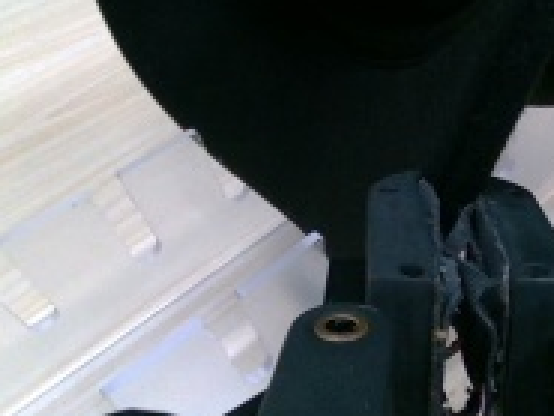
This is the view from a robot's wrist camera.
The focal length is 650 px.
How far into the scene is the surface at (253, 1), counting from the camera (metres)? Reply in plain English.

The surface at (253, 1) appears at a camera distance of 0.200 m.

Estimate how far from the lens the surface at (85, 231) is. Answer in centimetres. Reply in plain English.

Relative to the camera, the surface at (85, 231) sits at a depth of 21.4 cm.

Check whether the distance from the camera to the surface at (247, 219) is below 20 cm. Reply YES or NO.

NO

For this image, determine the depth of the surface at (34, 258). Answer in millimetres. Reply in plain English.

From where the picture was taken, the surface at (34, 258) is about 208 mm away.

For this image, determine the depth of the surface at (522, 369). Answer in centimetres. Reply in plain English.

In camera coordinates, the surface at (522, 369) has a depth of 7.8 cm.

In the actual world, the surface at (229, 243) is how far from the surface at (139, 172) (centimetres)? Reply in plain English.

From the surface at (229, 243) to the surface at (139, 172) it is 5.6 cm.

